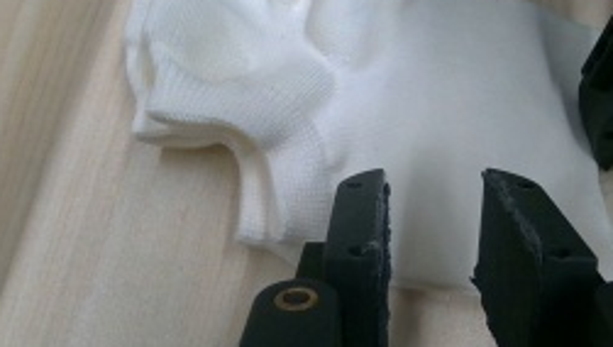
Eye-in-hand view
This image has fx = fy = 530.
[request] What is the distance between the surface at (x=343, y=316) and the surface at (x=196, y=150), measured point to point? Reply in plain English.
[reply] roughly 0.087 m
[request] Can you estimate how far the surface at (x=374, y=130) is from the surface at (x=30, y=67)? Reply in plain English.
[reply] roughly 0.097 m
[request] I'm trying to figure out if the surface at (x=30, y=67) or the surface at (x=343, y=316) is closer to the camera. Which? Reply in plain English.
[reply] I'd say the surface at (x=343, y=316).
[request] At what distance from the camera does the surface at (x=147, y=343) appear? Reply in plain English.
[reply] Looks like 0.136 m.
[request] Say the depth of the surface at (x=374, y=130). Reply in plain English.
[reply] Roughly 0.126 m.
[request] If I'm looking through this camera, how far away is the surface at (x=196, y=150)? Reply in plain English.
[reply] Looks like 0.148 m.
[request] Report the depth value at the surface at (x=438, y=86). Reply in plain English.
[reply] Approximately 0.131 m.
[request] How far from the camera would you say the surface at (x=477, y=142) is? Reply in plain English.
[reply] I'd say 0.126 m.
